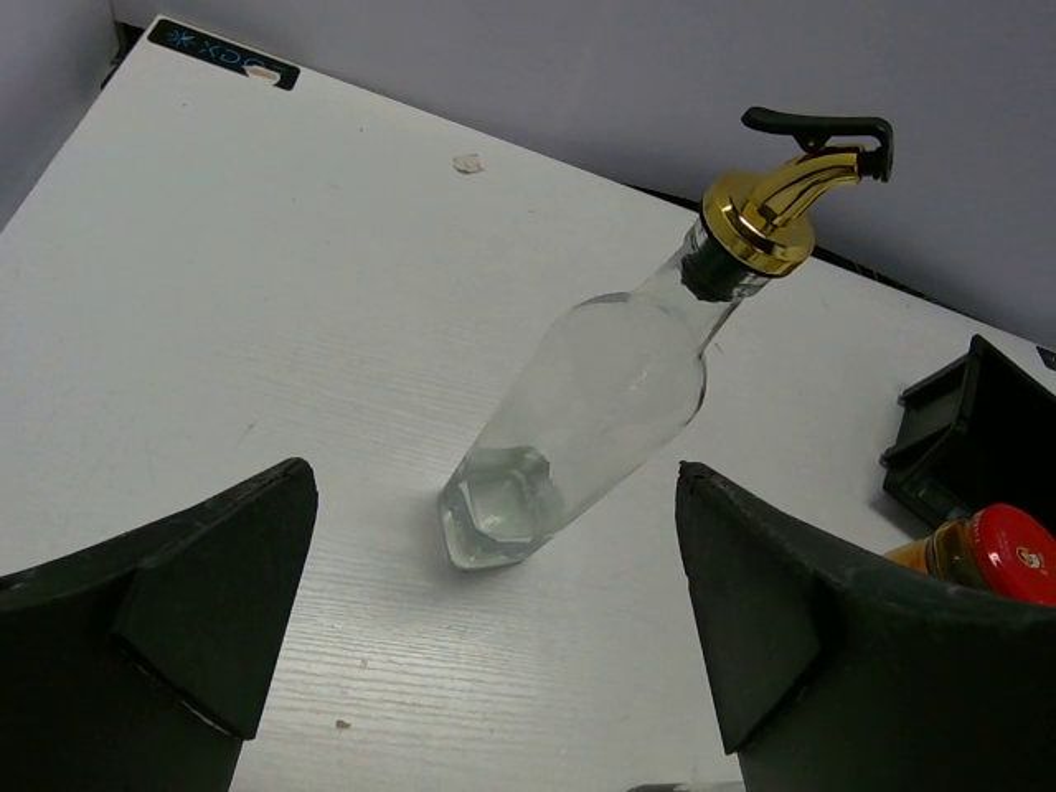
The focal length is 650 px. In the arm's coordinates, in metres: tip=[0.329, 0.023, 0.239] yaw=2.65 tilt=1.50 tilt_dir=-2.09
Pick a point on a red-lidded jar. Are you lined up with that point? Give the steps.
Red-lidded jar: pixel (999, 551)
Going straight down, the gripper lands at: (340, 677)
Gap right in the picture ≈ 0.320 m
Gap up in the picture ≈ 0.061 m
Picture right, in the arm's axes = (cos(yaw), sin(yaw)) = (cos(2.65), sin(2.65)) = (-0.882, 0.472)
Picture up, in the arm's axes = (-sin(yaw), cos(yaw)) = (-0.472, -0.882)
Move = gap right × picture right + gap up × picture up = 0.320 × (-0.882, 0.472) + 0.061 × (-0.472, -0.882) = (-0.311, 0.097) m
Goal = tip + move = (0.329, 0.023) + (-0.311, 0.097) = (0.018, 0.120) m
Length of the move = √((-0.311)² + 0.097²) = 0.326 m
Lined up (within 0.02 m)? 0.326 ≥ 0.02, so no
